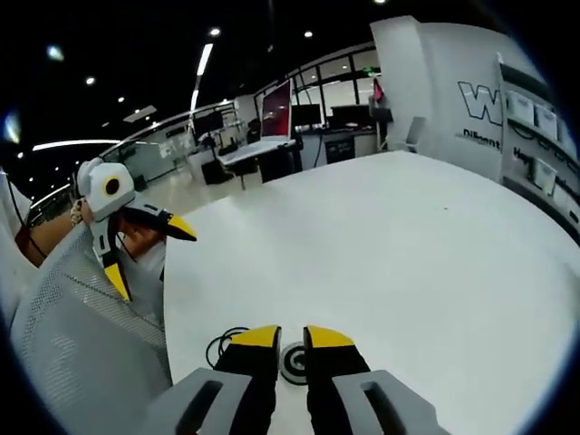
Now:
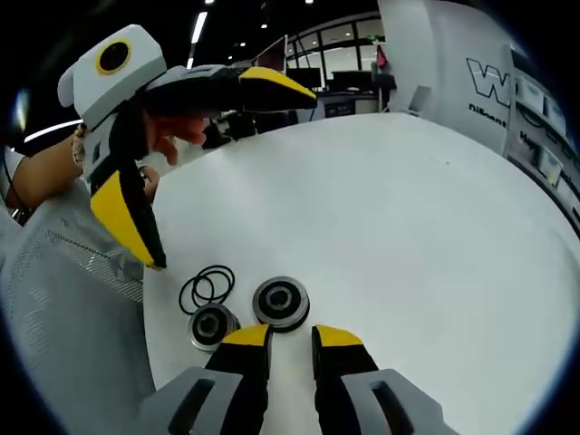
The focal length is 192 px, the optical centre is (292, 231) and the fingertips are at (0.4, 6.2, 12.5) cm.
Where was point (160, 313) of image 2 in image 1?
[182, 353]
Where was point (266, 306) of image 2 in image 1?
[290, 366]
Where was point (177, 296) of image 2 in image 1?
[203, 352]
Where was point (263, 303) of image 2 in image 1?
[288, 363]
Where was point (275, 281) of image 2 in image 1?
[298, 345]
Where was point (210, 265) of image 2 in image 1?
[231, 325]
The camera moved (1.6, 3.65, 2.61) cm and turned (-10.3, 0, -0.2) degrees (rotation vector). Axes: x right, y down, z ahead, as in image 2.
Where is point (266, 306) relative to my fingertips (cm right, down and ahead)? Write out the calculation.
Same point in image 1: (290, 366)
Lens distortion: large, but it mostly cancels out here
Corrected for the turn = (290, 366) rotated by (10.3, 0, 0.2) degrees = (290, 320)
Shift in x = 290 − 266 = 24 px
Pixels from centre = 290 − 292 = -2 px
Depth = (focal length × move right − pixels from centre × move ahead) ÷ shift = (192 × 1.6 − (-2) × 2.61) ÷ 24 = (307.2 − (-5.22)) ÷ 24 = 312.42 ÷ 24 = 13.0 cm
Right of the camera ≈ -1.8 cm
Down from the camera ≈ 5.4 cm
Offset = (right, down, depth) − fingertips = (-1.8, 5.4, 13.0) − (0.4, 6.2, 12.5) = (-2.2, -0.8, 0.5) cm
Would the fingertips close on that exact spot? maybe
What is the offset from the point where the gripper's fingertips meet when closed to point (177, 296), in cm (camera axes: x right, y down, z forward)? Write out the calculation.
Same point in image 1: (203, 352)
Lens distortion: large, but it mostly cancels out here
Corrected for the turn = (203, 352) rotated by (10.3, 0, 0.2) degrees = (210, 308)
Shift in x = 210 − 177 = 33 px
Pixels from centre = 210 − 292 = -82 px
Depth = (focal length × move right − pixels from centre × move ahead) ÷ shift = (192 × 1.6 − (-82) × 2.61) ÷ 33 = (307.2 − (-214.02)) ÷ 33 = 521.22 ÷ 33 = 15.8 cm
Right of the camera ≈ -11.4 cm
Down from the camera ≈ 6.5 cm
Offset = (right, down, depth) − fingertips = (-11.4, 6.5, 15.8) − (0.4, 6.2, 12.5) = (-11.8, 0.3, 3.3) cm
Would the fingertips close on that exact spot? no
